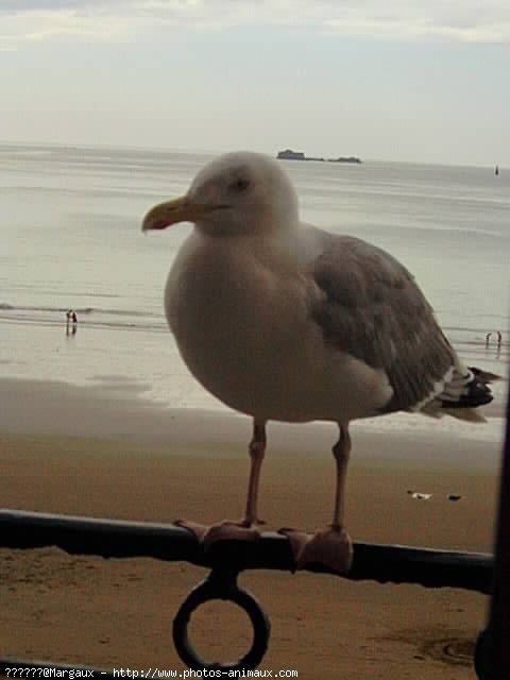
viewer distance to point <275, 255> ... 1.57 m
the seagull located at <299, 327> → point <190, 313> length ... 0.10 m
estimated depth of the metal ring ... 1.61 m
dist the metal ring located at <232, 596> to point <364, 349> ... 0.26 m
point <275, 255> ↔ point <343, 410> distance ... 0.16 m
